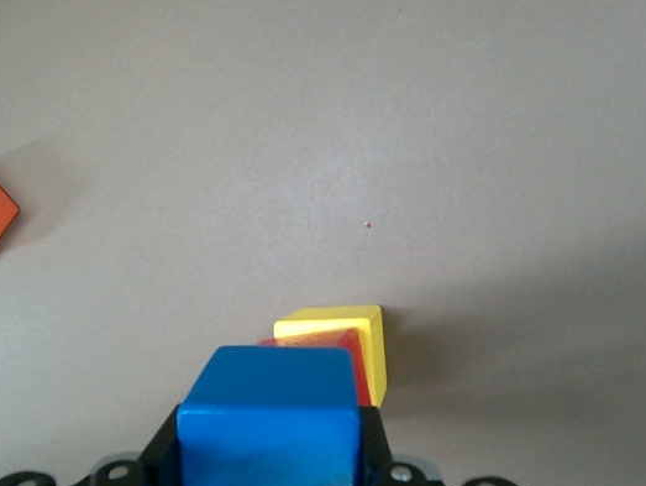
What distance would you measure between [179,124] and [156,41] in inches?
2.23

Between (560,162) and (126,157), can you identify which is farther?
(126,157)

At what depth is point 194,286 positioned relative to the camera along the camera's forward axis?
30.2cm

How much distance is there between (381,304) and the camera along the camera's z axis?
275 mm

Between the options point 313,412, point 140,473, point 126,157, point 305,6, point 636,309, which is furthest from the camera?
point 126,157

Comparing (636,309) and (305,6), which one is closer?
(636,309)

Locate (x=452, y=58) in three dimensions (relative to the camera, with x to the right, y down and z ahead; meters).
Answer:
(0.071, -0.101, 0.265)

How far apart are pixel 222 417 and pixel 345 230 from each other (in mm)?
165

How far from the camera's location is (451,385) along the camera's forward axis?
0.874ft

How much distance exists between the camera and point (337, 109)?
11.03 inches

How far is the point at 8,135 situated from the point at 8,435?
0.719ft

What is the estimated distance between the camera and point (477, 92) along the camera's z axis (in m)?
0.263

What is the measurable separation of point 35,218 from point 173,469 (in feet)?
0.894

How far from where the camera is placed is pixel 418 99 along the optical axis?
0.270m

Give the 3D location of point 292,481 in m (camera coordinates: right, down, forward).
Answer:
(-0.009, 0.068, 0.133)

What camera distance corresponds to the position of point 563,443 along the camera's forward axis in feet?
0.831

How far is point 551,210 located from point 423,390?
120mm

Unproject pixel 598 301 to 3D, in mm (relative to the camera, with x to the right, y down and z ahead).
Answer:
(143, 30, 249)

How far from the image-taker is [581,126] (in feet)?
0.823

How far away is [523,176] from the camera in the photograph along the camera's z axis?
0.845 ft

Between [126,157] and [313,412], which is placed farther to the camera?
[126,157]

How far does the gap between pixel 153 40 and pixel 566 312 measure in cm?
29.5

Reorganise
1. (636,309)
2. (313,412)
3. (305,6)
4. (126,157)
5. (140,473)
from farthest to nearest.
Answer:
1. (126,157)
2. (305,6)
3. (636,309)
4. (313,412)
5. (140,473)
